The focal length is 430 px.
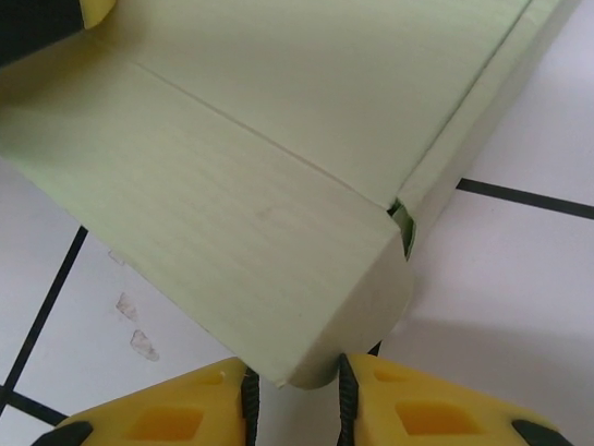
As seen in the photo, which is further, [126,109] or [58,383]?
[58,383]

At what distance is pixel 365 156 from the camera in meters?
0.090

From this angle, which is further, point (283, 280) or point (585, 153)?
point (585, 153)

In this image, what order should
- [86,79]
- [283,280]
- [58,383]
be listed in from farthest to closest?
1. [58,383]
2. [86,79]
3. [283,280]

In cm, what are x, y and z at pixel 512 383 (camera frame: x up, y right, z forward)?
(-4.0, 5.4, 10.7)

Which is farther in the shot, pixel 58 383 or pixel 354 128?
pixel 58 383

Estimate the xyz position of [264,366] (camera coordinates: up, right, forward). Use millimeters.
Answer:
(-26, -6, 77)

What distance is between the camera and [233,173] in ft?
0.305

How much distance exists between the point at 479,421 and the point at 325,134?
61 mm

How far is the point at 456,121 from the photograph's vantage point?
90mm

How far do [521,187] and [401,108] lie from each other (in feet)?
0.175

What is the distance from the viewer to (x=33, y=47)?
0.087m

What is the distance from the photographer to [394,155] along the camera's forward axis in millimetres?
90

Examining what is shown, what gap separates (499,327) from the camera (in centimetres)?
11.2

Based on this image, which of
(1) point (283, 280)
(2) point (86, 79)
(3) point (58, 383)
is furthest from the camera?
(3) point (58, 383)

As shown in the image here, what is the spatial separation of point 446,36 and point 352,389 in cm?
7.9

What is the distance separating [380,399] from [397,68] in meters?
0.070

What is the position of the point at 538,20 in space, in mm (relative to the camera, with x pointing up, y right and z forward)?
(45, 54, 96)

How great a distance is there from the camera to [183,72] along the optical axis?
4.08 inches

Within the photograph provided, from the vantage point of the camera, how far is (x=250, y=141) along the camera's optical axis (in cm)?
9.6

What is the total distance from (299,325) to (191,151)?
1.76 inches

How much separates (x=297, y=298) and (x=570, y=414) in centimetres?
7.5

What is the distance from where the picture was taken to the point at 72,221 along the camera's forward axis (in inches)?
5.64
